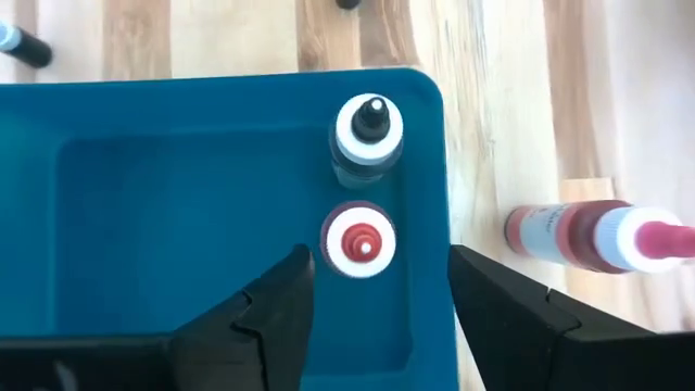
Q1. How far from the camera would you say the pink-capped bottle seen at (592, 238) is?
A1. It's roughly 15.7 cm from the lens.

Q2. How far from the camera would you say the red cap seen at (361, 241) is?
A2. It's roughly 13.3 cm from the lens.

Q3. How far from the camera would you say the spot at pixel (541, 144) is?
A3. It's roughly 24.2 cm from the lens.

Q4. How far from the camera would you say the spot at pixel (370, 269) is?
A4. It's roughly 13.6 cm from the lens.

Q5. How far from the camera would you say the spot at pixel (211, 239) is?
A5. It's roughly 23.3 cm from the lens.

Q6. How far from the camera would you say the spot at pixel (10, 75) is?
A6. It's roughly 23.7 cm from the lens.

